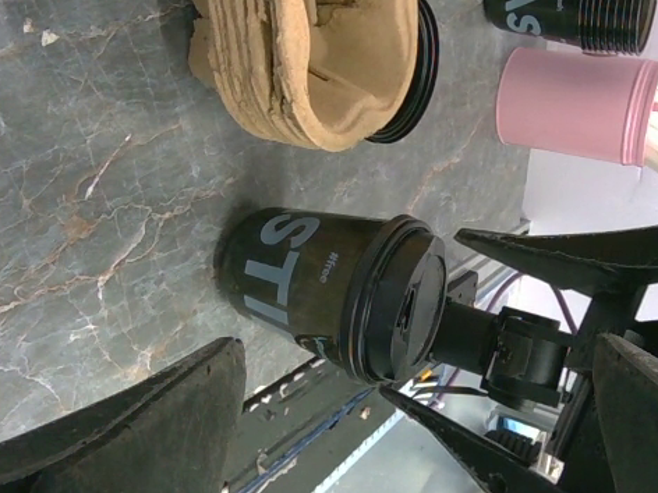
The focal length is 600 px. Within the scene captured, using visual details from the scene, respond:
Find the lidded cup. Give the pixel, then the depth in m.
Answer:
(325, 288), 0.286 m

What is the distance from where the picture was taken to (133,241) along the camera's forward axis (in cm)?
29.2

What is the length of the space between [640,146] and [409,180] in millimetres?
245

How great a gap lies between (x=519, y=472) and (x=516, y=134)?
48.0 cm

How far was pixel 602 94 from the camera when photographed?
1.838 ft

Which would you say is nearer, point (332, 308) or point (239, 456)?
point (332, 308)

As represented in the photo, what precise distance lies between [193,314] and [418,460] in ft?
1.408

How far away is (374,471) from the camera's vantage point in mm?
573

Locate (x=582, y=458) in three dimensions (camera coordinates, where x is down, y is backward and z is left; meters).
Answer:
(0.084, -0.223, -0.100)

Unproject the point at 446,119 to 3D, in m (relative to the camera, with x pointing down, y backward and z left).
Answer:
(-0.114, -0.532, -0.106)

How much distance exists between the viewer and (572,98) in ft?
1.896

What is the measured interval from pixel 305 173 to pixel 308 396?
16.7 cm

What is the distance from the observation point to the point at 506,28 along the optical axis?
1.780 feet

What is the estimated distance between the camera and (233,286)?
0.332 meters

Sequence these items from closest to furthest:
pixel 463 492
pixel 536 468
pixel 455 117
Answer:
pixel 536 468, pixel 455 117, pixel 463 492

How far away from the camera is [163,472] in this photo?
0.347 feet

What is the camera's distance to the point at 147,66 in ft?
0.908

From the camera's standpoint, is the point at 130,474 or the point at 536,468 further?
the point at 536,468
